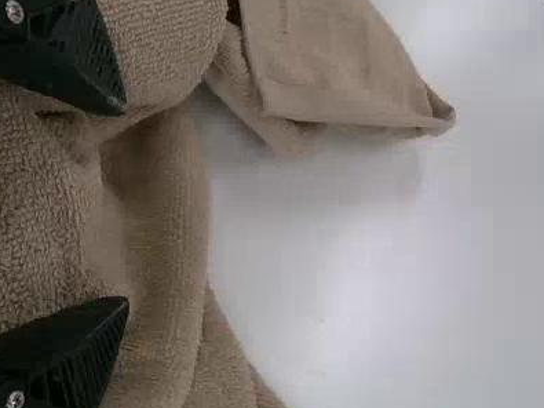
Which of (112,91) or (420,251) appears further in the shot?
(420,251)

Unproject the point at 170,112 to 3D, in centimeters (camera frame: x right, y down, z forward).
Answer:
(-4.5, -4.1, 24.9)

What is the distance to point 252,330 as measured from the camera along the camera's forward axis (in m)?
0.262

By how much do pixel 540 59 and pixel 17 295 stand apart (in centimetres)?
57.8

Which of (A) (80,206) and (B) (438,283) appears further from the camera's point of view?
(B) (438,283)

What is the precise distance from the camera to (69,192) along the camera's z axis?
0.190 m

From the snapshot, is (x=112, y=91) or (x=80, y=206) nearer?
(x=112, y=91)

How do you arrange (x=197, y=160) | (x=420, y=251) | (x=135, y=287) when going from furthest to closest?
(x=420, y=251) → (x=197, y=160) → (x=135, y=287)

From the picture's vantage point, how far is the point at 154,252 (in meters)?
0.225

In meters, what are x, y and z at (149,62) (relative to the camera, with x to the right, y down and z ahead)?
(-0.045, -0.053, 0.207)

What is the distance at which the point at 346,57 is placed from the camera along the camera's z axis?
0.296m

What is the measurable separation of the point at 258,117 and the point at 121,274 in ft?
0.316

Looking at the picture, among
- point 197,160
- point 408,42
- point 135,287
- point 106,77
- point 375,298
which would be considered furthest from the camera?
point 408,42

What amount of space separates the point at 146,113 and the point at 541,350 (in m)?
0.356

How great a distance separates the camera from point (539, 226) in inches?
18.26

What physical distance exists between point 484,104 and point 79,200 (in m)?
0.385

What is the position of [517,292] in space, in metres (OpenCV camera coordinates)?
(0.193, 0.070, 0.412)

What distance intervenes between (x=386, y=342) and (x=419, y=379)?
34 millimetres

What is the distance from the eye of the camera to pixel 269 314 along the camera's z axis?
0.270 meters

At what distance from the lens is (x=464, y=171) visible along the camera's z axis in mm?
416

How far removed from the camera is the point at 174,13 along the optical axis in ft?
0.690

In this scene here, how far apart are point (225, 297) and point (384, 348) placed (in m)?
0.109

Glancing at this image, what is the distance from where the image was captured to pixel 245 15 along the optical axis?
25.5cm
